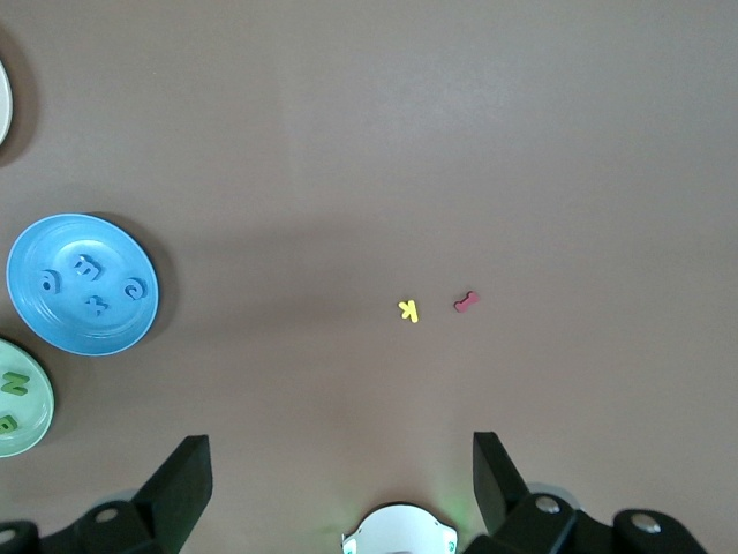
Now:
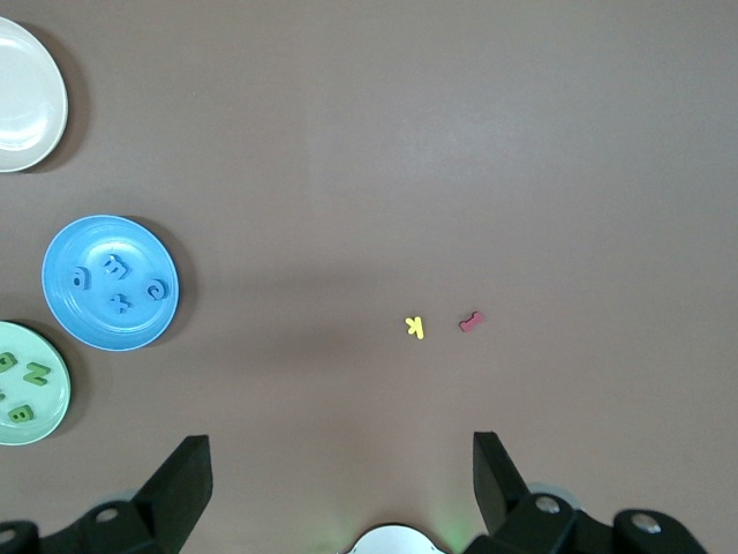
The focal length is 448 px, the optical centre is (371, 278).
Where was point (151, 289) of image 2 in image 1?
[128, 288]
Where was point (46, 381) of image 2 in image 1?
[26, 390]
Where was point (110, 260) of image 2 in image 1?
[80, 261]
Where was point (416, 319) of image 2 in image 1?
[410, 302]
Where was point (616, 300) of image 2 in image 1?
[612, 272]
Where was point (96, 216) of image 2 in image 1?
[59, 215]
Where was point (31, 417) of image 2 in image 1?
[15, 427]
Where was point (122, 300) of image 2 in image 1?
[98, 302]
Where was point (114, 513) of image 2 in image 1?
on the gripper
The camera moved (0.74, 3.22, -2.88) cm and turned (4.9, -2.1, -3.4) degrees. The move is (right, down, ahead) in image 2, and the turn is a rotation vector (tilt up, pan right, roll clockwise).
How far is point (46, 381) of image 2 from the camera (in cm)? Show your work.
In image 1: (26, 390)
Lens distortion: small
Corrected for the turn = (26, 390) rotated by (-4.9, 2.1, 3.4) degrees = (37, 408)
Parallax in y = 408 - 381 = 27 px
Pixels from centre = 408 - 278 = 130 px
Depth = (focal length · move down - pixels from centre · move ahead) / parallax = (448 · 3.22 - 130 · (-2.88)) / 27 = (1442.56 - (-374.4)) / 27 = 1816.96 / 27 = 67.3 cm
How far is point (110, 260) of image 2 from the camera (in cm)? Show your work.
In image 1: (80, 261)
Lens distortion: small
Corrected for the turn = (80, 261) rotated by (-4.9, 2.1, 3.4) degrees = (103, 283)
Parallax in y = 283 - 260 = 23 px
Pixels from centre = 283 - 278 = 5 px
Depth = (focal length · move down - pixels from centre · move ahead) / parallax = (448 · 3.22 - 5 · (-2.88)) / 23 = (1442.56 - (-14.4)) / 23 = 1456.96 / 23 = 63.3 cm
